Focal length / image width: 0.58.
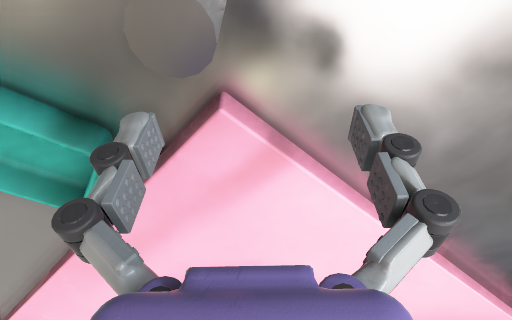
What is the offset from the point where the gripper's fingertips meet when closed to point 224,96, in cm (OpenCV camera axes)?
(-1.5, -1.6, 2.1)

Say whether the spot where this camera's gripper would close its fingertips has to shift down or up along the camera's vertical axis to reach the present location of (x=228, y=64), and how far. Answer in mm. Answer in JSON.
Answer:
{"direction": "up", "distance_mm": 31}

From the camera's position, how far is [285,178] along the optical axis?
0.17m

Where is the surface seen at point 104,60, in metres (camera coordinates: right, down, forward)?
(-0.072, -0.048, 0.144)

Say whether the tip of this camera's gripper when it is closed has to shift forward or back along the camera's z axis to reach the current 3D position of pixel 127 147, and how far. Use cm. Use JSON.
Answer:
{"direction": "back", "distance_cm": 1.9}

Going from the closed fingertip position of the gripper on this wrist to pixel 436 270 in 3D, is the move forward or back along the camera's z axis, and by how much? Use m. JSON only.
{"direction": "forward", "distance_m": 0.126}

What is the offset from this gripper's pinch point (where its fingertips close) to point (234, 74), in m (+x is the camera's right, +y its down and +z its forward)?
(-0.010, -0.027, 0.019)

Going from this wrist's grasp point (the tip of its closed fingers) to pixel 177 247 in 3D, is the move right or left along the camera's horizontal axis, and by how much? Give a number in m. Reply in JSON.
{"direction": "left", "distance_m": 0.060}

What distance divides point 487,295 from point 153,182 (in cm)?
35.2

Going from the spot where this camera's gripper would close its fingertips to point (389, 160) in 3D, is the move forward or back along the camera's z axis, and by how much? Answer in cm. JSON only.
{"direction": "back", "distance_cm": 3.1}

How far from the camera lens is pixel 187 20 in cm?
6.3

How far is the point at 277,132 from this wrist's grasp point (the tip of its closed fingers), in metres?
0.04

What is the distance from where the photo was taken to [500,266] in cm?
28.9

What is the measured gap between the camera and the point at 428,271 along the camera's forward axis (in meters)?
0.26

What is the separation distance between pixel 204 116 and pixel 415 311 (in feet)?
1.05

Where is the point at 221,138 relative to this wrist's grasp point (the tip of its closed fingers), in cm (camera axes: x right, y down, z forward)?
(-1.7, 0.4, 2.4)

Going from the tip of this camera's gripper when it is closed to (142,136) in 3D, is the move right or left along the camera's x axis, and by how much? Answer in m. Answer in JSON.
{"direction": "left", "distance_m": 0.042}

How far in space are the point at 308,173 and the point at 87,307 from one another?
0.29 m

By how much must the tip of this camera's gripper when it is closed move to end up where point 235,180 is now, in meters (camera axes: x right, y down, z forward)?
(-0.011, 0.028, 0.047)

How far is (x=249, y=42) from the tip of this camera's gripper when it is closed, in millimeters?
39
